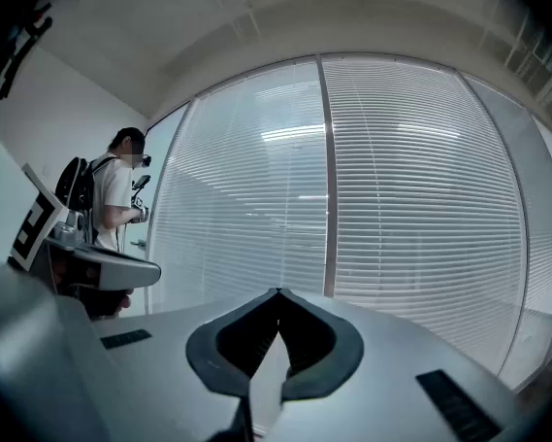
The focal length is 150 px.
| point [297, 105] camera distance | 579 millimeters. |
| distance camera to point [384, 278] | 383 millimeters. |
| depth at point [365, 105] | 458 millimeters. |
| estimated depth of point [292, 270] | 497 millimeters. |
